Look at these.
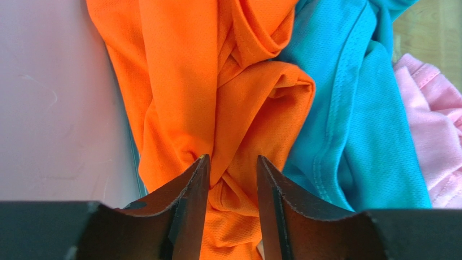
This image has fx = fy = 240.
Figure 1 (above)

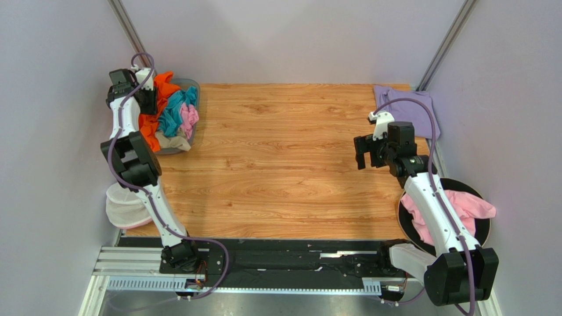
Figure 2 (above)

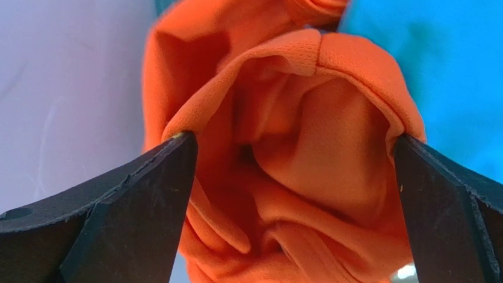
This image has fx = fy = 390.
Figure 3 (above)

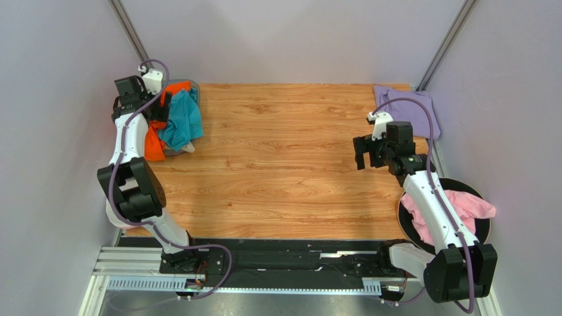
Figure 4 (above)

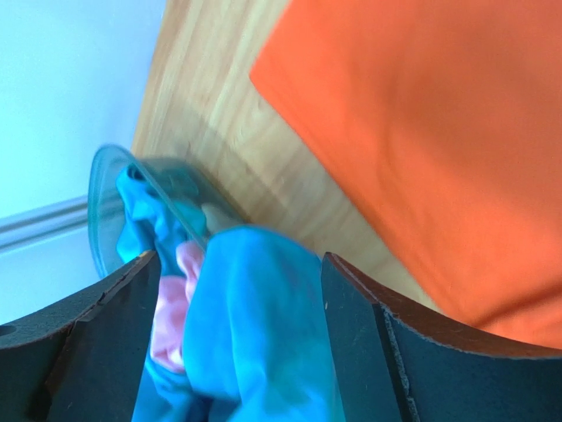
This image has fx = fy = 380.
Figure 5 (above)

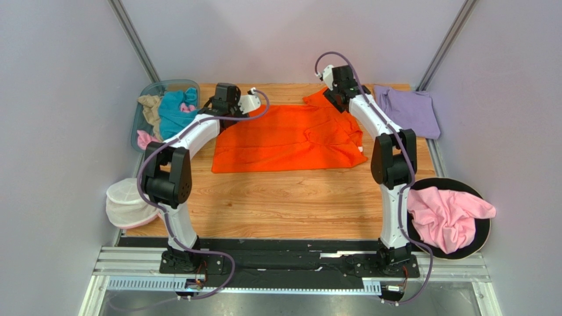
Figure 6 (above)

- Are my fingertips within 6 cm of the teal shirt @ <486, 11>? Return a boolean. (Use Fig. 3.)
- False
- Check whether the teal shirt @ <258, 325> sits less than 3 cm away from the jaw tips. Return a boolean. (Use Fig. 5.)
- False
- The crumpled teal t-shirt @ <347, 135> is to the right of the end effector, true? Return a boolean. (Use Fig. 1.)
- True
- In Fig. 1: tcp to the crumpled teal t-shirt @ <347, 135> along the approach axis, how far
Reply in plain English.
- Approximately 0.7 cm.
